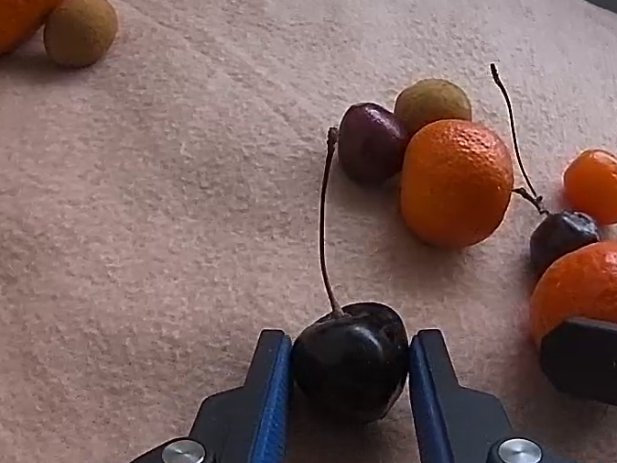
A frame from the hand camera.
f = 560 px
Q: in this photo, which way does the orange near (x=456, y=178) have to slide to end up at the dark cherry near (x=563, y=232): right or left?
A: right
Q: Looking at this image, is the orange near (x=456, y=178) narrow enough for a gripper whose fingers open to 5 centimetres? Yes or no?
A: yes
